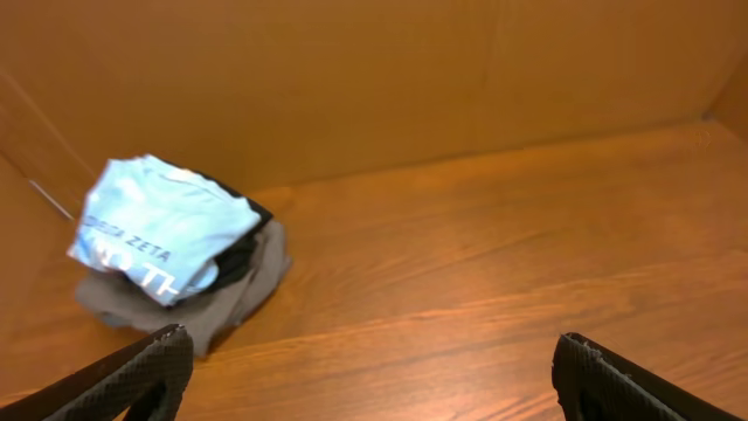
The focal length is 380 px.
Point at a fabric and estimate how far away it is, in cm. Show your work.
Position in the image: (161, 221)
Edge pixels: (88, 192), (214, 257)
Size in the image = sqrt((214 - 88)^2 + (257 - 192)^2) = 142 px
True size ≈ 20.7 cm
Depth = focal length * true size / size in the image = 380 * 20.7 / 142 = 55.4 cm
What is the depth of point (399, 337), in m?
0.629
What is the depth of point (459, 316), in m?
0.650
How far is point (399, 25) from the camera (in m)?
0.662
